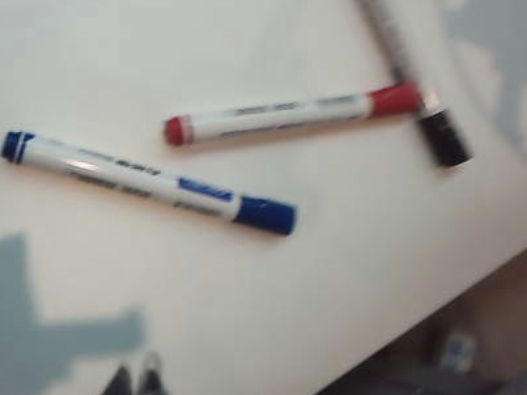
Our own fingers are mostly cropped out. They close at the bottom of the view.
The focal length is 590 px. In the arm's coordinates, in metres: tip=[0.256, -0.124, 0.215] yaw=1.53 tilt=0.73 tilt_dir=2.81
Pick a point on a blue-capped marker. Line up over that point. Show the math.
Blue-capped marker: pixel (107, 171)
Going straight down, the gripper lands at: (67, 310)
Gap right in the picture ≈ 0.013 m
Gap up in the picture ≈ 0.062 m
Picture right, in the arm's axes = (cos(yaw), sin(yaw)) = (cos(1.53), sin(1.53)) = (0.041, 0.999)
Picture up, in the arm's axes = (-sin(yaw), cos(yaw)) = (-0.999, 0.041)
Move = gap right * picture right + gap up * picture up = 0.013 * (0.041, 0.999) + 0.062 * (-0.999, 0.041) = (-0.061, 0.016) m
Goal = tip + move = (0.256, -0.124) + (-0.061, 0.016) = (0.195, -0.108) m
Length of the move = sqrt((-0.061)^2 + 0.016^2) = 0.063 m
Lined up before the move (within 0.02 m)? 0.063 >= 0.02, so no
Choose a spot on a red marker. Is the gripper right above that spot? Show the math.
Red marker: pixel (398, 100)
Going straight down, the gripper lands at: (67, 310)
Gap right in the picture ≈ 0.170 m
Gap up in the picture ≈ 0.114 m
Picture right, in the arm's axes = (cos(yaw), sin(yaw)) = (cos(1.53), sin(1.53)) = (0.041, 0.999)
Picture up, in the arm's axes = (-sin(yaw), cos(yaw)) = (-0.999, 0.041)
Move = gap right * picture right + gap up * picture up = 0.170 * (0.041, 0.999) + 0.114 * (-0.999, 0.041) = (-0.107, 0.175) m
Goal = tip + move = (0.256, -0.124) + (-0.107, 0.175) = (0.149, 0.051) m
Length of the move = sqrt((-0.107)^2 + 0.175^2) = 0.205 m
Lined up (within 0.02 m)? 0.205 >= 0.02, so no
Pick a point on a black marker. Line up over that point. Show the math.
Black marker: pixel (445, 140)
Going straight down, the gripper lands at: (67, 310)
Gap right in the picture ≈ 0.202 m
Gap up in the picture ≈ 0.094 m
Picture right, in the arm's axes = (cos(yaw), sin(yaw)) = (cos(1.53), sin(1.53)) = (0.041, 0.999)
Picture up, in the arm's axes = (-sin(yaw), cos(yaw)) = (-0.999, 0.041)
Move = gap right * picture right + gap up * picture up = 0.202 * (0.041, 0.999) + 0.094 * (-0.999, 0.041) = (-0.086, 0.206) m
Goal = tip + move = (0.256, -0.124) + (-0.086, 0.206) = (0.170, 0.082) m
Length of the move = sqrt((-0.086)^2 + 0.206^2) = 0.223 m
Lined up before the move (within 0.02 m)? 0.223 >= 0.02, so no
